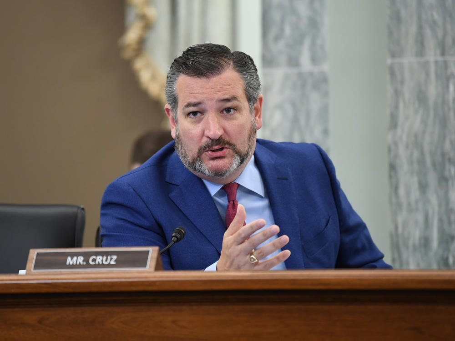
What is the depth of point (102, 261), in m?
4.331
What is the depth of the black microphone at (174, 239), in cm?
446.6
